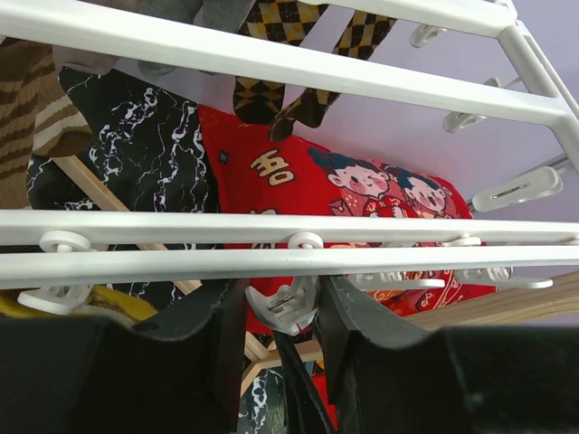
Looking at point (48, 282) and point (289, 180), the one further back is point (289, 180).
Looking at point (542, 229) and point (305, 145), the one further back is point (305, 145).
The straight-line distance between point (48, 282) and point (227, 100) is 669mm.
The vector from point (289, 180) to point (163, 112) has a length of 297mm.
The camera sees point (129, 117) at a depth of 621mm.
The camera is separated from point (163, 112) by 662mm.
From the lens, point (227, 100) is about 712mm away.
